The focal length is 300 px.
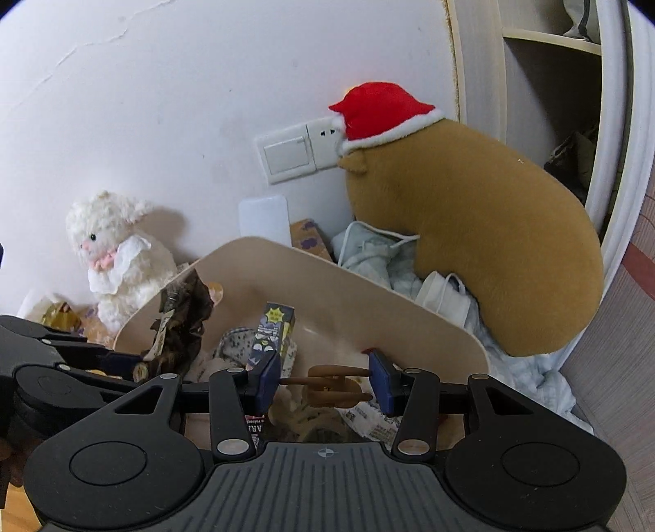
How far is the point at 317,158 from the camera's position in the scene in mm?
488

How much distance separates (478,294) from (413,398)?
0.317 meters

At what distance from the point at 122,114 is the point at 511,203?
0.553 metres

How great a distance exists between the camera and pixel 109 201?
0.358 metres

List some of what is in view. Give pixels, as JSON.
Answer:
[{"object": "small brown hair clip", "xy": [331, 382]}]

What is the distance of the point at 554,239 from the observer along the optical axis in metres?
0.273

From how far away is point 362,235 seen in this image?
1.582 ft

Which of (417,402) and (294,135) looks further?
(294,135)

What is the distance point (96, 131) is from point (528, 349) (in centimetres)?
71.2

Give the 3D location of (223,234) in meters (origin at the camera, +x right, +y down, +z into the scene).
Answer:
(-0.185, -0.096, 0.532)

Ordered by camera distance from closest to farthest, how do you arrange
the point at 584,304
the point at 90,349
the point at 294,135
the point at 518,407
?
the point at 518,407, the point at 90,349, the point at 584,304, the point at 294,135

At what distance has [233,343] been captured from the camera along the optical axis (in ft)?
1.077

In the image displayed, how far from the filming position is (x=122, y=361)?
188 millimetres

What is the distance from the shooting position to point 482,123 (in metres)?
0.500

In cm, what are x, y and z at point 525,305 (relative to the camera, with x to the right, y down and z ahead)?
(23.1, 2.1, 30.0)

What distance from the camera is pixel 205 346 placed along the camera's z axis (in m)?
0.342

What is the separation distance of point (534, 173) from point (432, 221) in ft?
0.502

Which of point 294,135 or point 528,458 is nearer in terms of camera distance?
point 528,458
